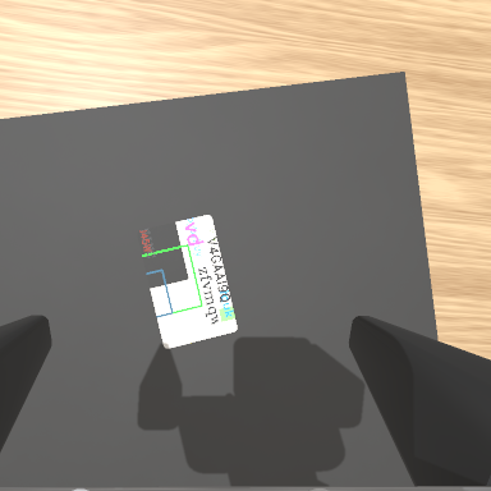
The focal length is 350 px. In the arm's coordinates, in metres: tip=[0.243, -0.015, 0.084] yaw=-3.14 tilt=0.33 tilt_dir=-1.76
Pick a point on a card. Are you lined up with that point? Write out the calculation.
Card: at (187, 280)
Going straight down, the gripper lands at: (187, 278)
Offset right in the image: about -0.001 m
Offset up in the image: about -0.002 m
Image right, in the arm's axes = (cos(yaw), sin(yaw)) = (cos(-3.14), sin(-3.14)) = (-1.000, -0.002)
Image up, in the arm's axes = (-sin(yaw), cos(yaw)) = (0.002, -1.000)
Move = offset right * image right + offset up * image up = -0.001 * (-1.000, -0.002) + (-0.002) * (0.002, -1.000) = (0.001, 0.002) m
New position = tip + move = (0.243, -0.015) + (0.001, 0.002) = (0.244, -0.013) m
Length of the move = sqrt(0.001^2 + 0.002^2) = 0.002 m
Lined up (within 0.02 m)? 0.002 < 0.02, so yes
